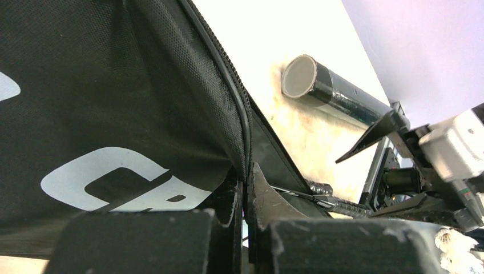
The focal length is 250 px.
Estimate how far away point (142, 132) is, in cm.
16.1
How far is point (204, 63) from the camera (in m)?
0.101
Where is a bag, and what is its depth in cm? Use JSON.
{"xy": [133, 121], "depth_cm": 15.7}
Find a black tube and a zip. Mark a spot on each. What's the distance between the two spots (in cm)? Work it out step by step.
Black tube: pixel (313, 85), depth ≈ 35.2 cm
Zip: pixel (210, 45), depth ≈ 9.8 cm
Offset across the image ≈ 11.6 cm
Depth offset = 35.2 - 9.8 = 25.4 cm
Distance = √(offset across the image² + depth offset²) = √(11.6² + 25.4²) = 27.9 cm
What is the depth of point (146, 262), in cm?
3.4
